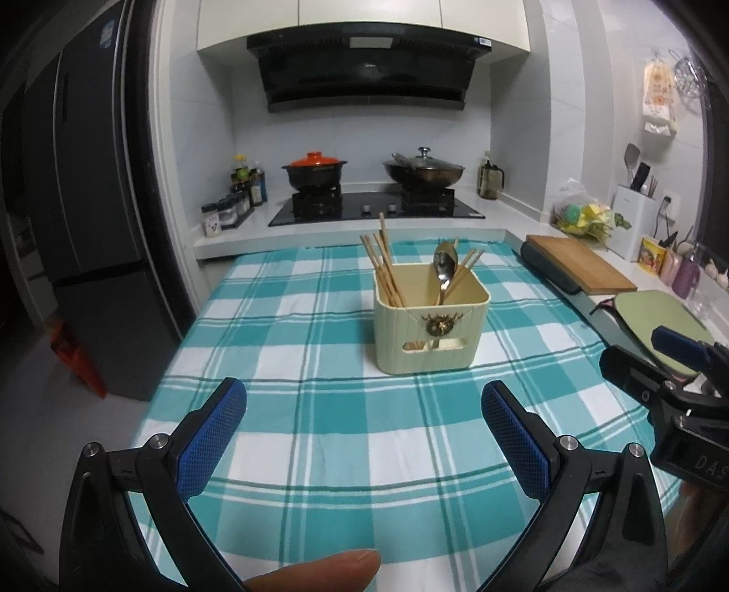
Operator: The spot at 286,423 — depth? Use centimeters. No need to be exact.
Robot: 35 cm
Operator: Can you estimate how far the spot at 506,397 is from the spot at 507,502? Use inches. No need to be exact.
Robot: 10 in
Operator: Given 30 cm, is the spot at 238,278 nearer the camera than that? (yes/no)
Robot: No
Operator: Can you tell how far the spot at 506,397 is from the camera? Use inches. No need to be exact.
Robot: 4 in
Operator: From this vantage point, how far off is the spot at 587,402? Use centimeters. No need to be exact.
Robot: 32 cm
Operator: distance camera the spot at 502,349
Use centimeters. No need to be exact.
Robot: 45 cm
